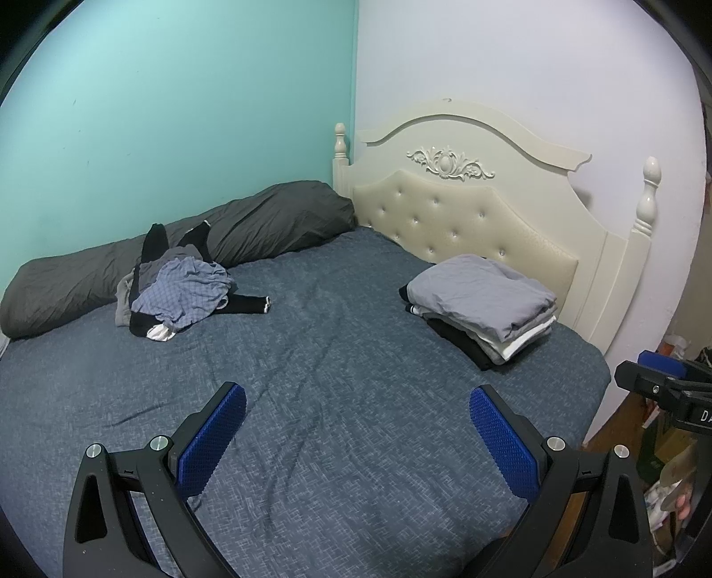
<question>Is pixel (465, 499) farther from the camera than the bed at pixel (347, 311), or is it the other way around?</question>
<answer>The bed at pixel (347, 311).</answer>
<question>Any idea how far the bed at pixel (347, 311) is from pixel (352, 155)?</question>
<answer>101 centimeters.</answer>
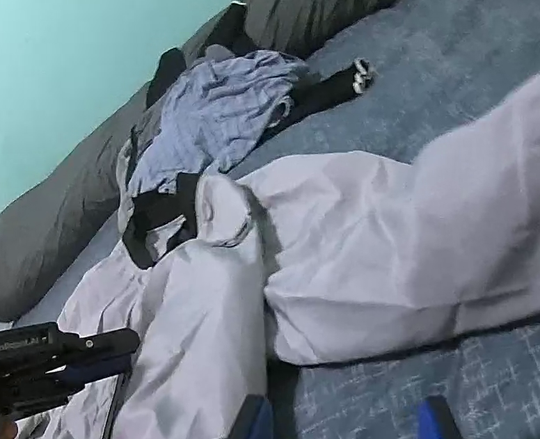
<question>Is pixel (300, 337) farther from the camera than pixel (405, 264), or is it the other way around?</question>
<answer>Pixel (300, 337).</answer>
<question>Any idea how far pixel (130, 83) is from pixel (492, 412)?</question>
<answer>121 centimeters.</answer>
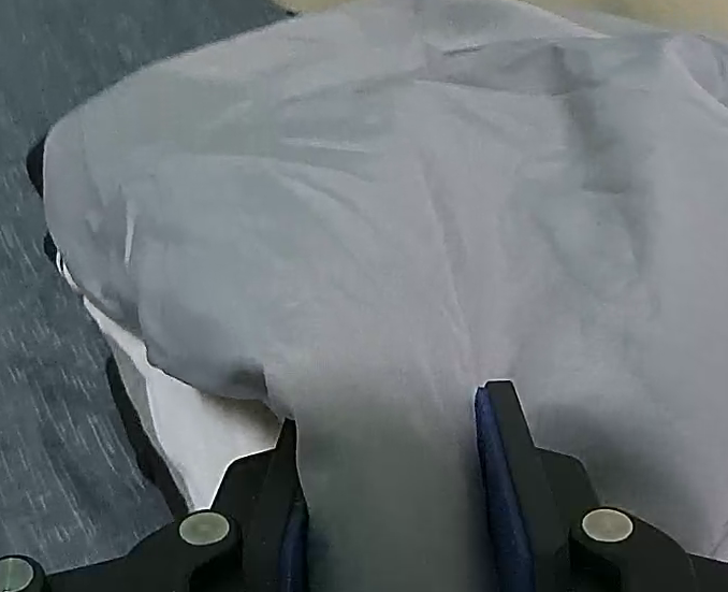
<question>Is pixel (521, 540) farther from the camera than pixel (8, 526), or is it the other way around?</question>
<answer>Pixel (8, 526).</answer>
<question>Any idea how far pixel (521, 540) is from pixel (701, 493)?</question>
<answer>6 centimeters.</answer>
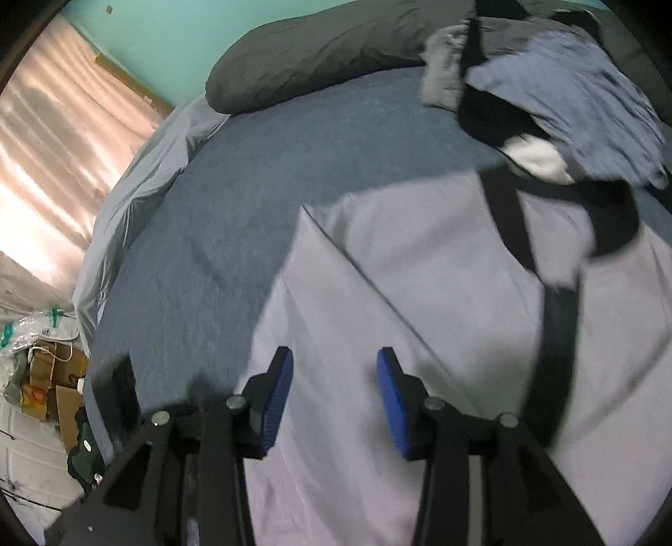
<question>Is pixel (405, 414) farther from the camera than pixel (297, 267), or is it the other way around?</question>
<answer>Pixel (297, 267).</answer>
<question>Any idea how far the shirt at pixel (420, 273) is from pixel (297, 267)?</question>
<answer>11 centimeters.</answer>
